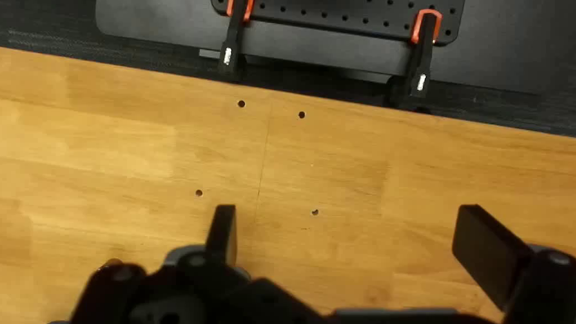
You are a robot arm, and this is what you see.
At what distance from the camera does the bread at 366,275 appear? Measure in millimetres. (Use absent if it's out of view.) absent
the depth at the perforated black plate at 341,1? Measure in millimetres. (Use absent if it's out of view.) 501 mm
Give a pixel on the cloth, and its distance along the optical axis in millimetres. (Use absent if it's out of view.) absent
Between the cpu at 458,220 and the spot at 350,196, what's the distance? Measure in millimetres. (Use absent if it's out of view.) absent
